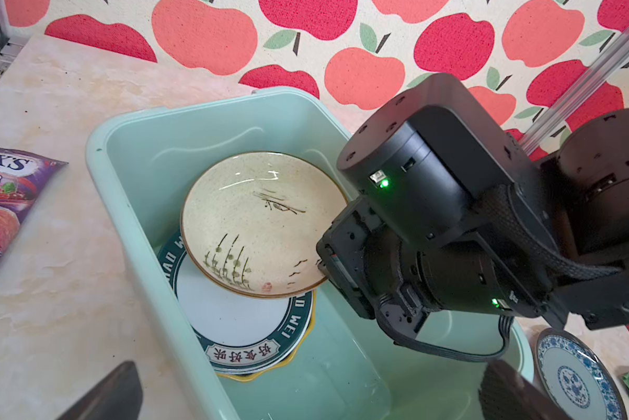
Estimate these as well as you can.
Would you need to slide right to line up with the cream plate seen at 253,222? no
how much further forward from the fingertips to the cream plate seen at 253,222 10.3 in
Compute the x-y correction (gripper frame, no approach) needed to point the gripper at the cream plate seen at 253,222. left: 2.4 in and down: 5.0 in
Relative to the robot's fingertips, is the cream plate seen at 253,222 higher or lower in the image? higher
